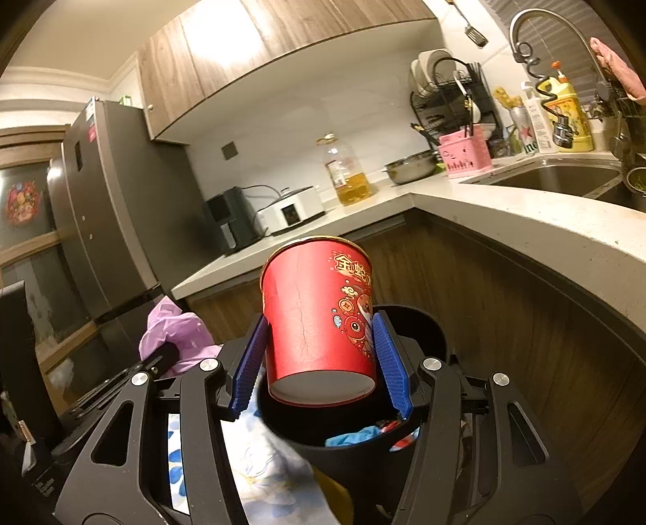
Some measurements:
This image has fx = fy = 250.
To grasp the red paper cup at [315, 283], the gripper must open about 5 centimetres.
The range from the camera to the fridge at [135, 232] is 78 centimetres.
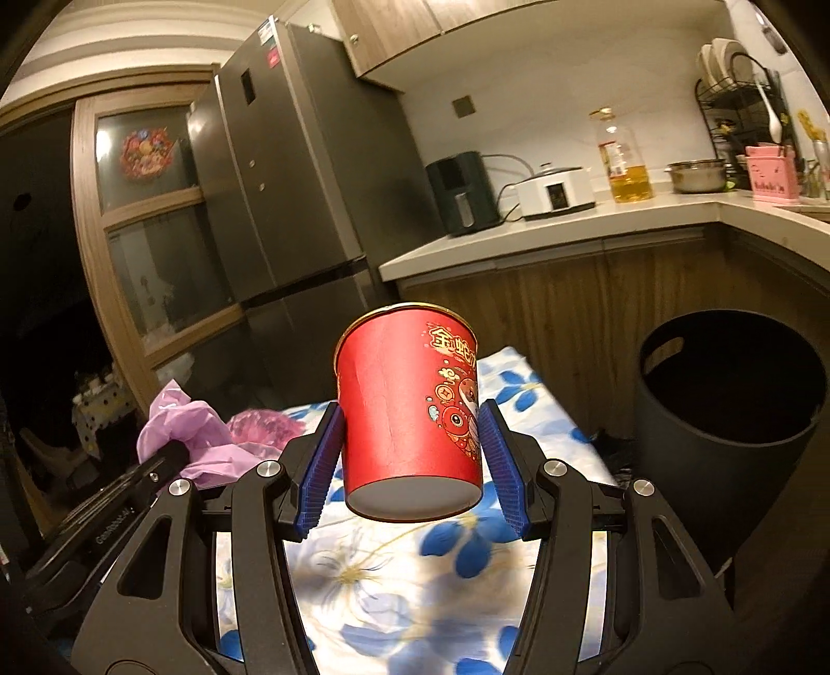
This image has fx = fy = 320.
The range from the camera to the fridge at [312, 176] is 78 centimetres.
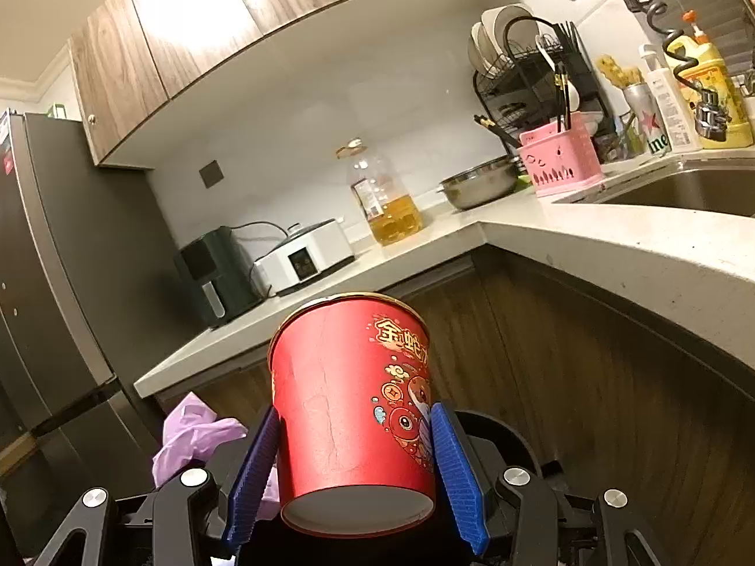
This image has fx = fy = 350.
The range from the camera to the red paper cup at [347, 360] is 12 centimetres.
